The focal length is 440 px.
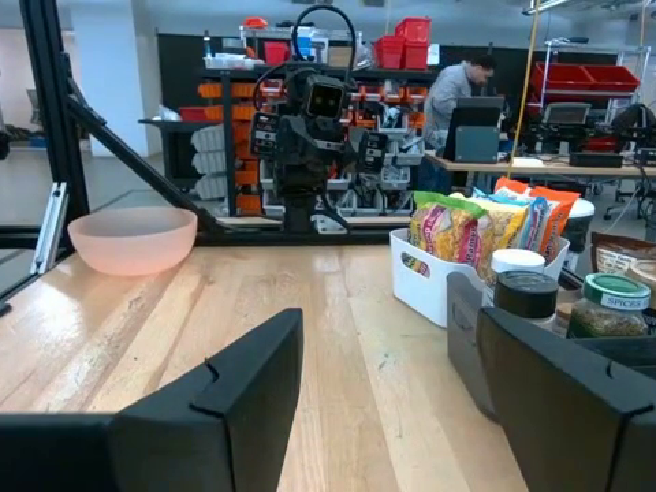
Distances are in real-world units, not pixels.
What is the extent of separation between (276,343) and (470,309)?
0.312m

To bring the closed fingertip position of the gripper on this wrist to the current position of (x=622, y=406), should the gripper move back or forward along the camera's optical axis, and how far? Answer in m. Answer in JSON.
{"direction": "back", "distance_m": 0.051}

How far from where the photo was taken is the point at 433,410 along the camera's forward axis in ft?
1.125

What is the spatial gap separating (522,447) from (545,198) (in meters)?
0.519

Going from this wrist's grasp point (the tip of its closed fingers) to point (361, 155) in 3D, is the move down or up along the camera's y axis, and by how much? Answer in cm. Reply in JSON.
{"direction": "up", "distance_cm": 14.3}

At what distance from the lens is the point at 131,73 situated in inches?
164.15

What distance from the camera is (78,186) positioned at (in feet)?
2.291

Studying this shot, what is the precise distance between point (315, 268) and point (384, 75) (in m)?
2.028

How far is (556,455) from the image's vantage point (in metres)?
0.071

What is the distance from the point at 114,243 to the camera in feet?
1.804

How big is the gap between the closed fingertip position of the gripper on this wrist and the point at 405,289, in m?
0.432

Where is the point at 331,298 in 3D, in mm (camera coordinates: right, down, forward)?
(5, 62, 522)

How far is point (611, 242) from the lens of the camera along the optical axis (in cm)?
42.9

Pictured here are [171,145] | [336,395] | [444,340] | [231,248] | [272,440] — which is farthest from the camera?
[171,145]

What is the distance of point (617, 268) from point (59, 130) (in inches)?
29.59

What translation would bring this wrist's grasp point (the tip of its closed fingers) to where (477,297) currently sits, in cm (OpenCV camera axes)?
(11.1, 2.4, 25.7)

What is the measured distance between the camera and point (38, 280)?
1.807ft

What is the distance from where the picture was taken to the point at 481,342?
4.00 inches

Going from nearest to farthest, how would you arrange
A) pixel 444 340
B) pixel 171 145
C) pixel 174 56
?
1. pixel 444 340
2. pixel 171 145
3. pixel 174 56

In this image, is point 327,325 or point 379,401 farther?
point 327,325

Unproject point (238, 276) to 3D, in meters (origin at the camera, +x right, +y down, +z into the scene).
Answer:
(-0.115, 0.040, 0.575)

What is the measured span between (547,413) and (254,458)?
5.0 cm

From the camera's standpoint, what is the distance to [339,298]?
0.522m

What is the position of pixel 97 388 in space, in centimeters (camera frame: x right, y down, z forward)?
(-18.6, 11.6, 36.2)

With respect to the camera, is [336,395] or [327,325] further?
[327,325]

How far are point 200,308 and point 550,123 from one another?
9.854 ft
